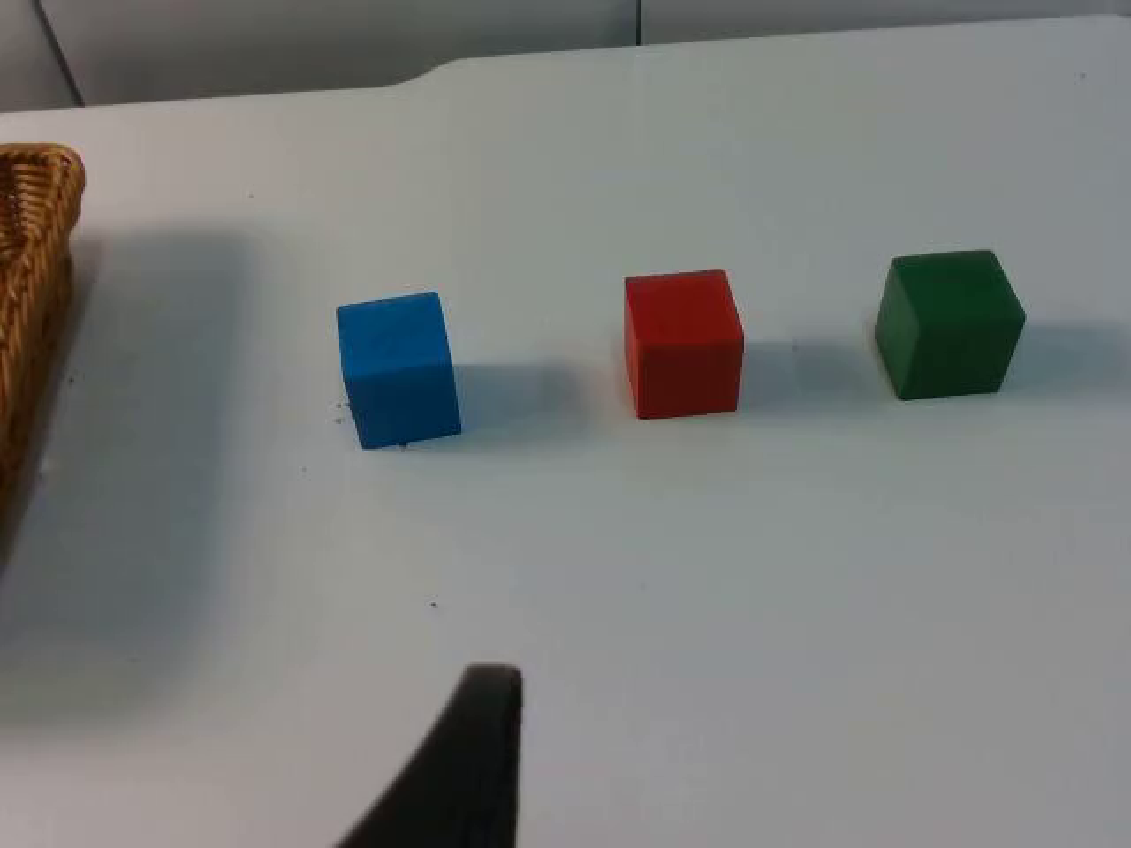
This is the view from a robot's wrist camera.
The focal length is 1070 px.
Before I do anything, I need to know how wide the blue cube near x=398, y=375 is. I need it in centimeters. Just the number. 4.8
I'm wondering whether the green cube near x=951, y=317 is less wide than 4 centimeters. nope
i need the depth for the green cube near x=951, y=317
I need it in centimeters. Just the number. 48.6
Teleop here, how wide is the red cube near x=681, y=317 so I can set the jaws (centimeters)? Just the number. 5.4
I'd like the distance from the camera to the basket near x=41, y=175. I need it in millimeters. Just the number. 593
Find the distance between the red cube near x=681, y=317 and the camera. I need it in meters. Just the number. 0.501
